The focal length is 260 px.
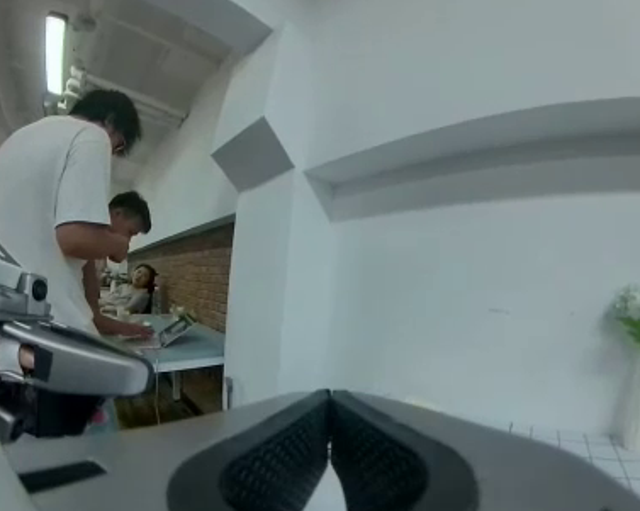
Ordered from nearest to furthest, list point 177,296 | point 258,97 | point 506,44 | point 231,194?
point 506,44 → point 258,97 → point 231,194 → point 177,296

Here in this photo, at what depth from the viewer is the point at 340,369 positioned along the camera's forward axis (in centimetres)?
88.8

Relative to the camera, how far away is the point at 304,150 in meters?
0.910

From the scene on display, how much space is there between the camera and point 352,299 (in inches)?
35.24

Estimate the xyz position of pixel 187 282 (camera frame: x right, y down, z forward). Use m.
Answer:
(-0.996, 0.202, 1.815)

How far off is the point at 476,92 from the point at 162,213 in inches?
95.12

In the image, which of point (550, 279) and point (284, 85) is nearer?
point (550, 279)

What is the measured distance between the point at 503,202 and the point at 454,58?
44.6cm

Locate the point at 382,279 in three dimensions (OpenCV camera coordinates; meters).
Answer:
(0.207, 0.079, 0.827)

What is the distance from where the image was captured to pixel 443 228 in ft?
2.337

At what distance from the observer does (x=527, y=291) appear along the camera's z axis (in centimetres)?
54.0

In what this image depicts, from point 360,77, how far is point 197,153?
139.6 cm

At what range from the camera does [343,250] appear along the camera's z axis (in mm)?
945

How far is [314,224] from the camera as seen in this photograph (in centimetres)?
92.2

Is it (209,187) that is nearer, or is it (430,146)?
(430,146)

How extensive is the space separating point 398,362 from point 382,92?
2.855 ft

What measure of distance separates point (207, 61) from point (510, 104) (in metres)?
2.167

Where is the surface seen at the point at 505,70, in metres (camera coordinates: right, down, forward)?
(0.474, -0.485, 0.488)

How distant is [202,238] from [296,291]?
1138 millimetres

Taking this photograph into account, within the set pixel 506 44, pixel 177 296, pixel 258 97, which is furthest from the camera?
pixel 177 296

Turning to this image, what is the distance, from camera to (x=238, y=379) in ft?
3.244

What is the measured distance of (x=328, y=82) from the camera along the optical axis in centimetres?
91.1

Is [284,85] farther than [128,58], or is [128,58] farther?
[128,58]
